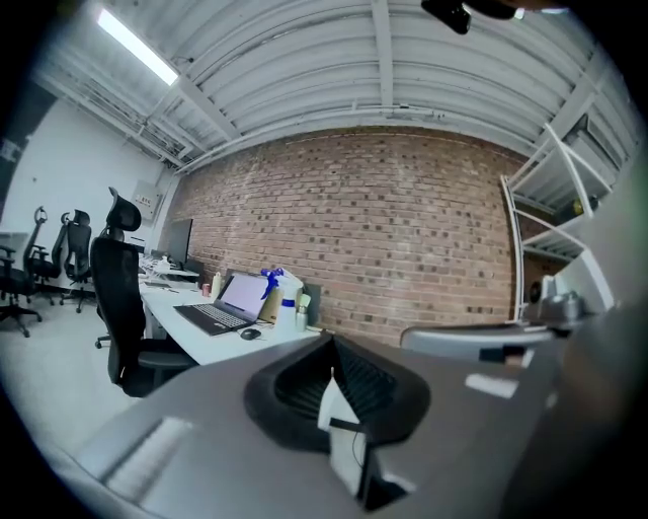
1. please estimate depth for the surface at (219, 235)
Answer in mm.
1325 millimetres
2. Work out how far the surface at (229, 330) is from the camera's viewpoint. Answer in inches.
21.1 inches
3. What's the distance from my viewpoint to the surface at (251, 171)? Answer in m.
1.385 metres
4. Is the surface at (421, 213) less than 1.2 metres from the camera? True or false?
True
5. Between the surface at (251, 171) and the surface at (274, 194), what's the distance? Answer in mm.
513 millimetres
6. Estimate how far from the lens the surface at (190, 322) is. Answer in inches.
19.1 inches
